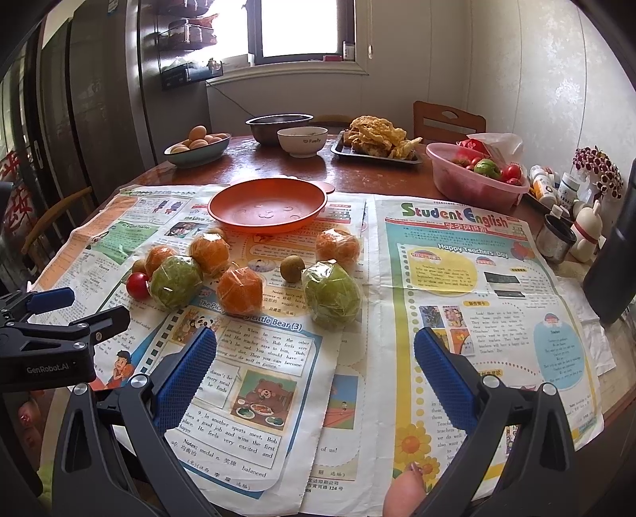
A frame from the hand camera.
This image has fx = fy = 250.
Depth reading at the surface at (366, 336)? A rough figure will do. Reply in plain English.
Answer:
18 centimeters or so.
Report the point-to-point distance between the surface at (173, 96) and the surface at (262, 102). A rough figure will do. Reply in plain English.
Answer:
Around 51 centimeters, point to point.
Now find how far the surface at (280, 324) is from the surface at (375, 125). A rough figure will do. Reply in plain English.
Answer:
Roughly 50 centimeters in a straight line.
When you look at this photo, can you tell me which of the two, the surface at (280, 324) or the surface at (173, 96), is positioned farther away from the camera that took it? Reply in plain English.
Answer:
The surface at (173, 96), by depth.
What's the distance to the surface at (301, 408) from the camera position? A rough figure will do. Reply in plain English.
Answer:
Close to 14 centimeters.
